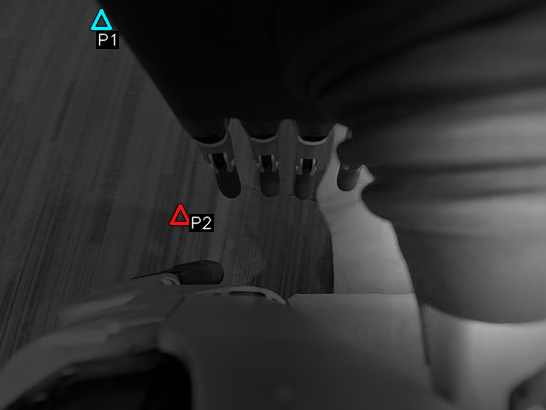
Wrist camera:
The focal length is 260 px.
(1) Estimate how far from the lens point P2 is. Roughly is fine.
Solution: 53cm
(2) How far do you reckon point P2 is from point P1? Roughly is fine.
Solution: 46cm
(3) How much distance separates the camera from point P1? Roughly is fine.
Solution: 56cm
